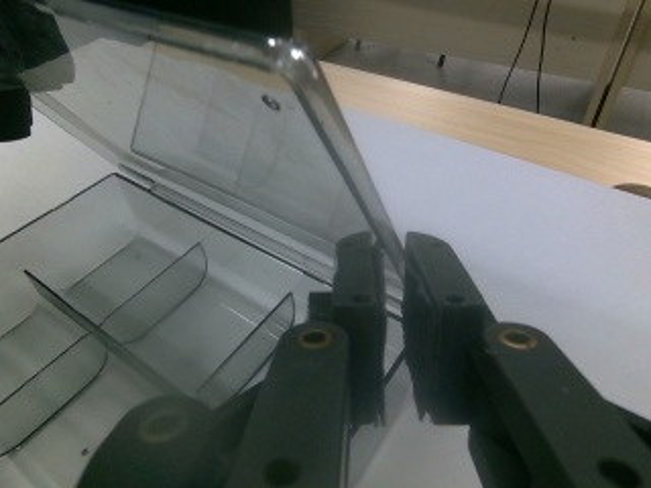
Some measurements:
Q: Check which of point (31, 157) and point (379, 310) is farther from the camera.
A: Point (31, 157).
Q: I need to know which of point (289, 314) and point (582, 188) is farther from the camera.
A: Point (582, 188).
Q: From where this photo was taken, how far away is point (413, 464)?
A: 6.4 in.
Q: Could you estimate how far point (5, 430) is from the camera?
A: 7.0 in.
